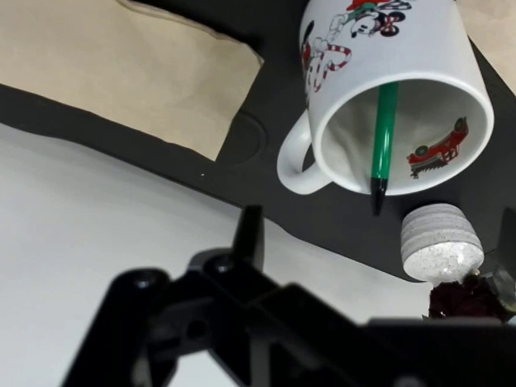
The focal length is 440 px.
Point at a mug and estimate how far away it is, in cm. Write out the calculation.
Location: (382, 36)
Edge pixels: (304, 74), (481, 77)
Span in the image = sqrt((481 - 304)**2 + (77 - 74)**2) = 177 px
Physical span ~ 8.4 cm
Distance from the camera = focal length * physical span / span in the image = 440 * 8.4 / 177 = 20.9 cm
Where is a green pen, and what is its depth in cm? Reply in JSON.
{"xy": [380, 178], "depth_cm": 22.9}
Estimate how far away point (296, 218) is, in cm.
43.4
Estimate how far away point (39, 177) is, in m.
0.439
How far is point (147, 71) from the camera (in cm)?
28.9
